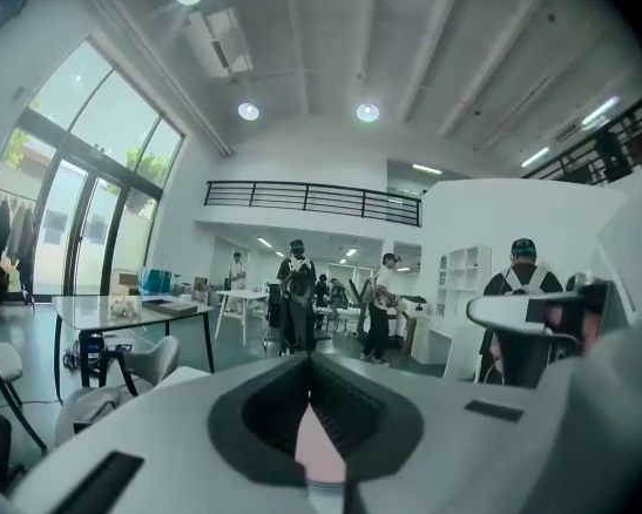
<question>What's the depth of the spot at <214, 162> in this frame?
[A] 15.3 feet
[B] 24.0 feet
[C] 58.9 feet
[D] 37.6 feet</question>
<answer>[A]</answer>
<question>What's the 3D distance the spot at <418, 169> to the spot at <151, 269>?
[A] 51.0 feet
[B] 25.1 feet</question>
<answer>[B]</answer>
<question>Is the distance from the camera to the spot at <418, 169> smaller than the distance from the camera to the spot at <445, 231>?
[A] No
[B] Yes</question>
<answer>[A]</answer>
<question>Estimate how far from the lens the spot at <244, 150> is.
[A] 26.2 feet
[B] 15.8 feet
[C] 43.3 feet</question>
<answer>[B]</answer>
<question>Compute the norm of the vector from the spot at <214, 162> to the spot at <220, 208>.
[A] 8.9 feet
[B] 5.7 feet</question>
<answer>[B]</answer>
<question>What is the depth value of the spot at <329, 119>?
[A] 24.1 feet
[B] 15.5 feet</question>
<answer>[B]</answer>
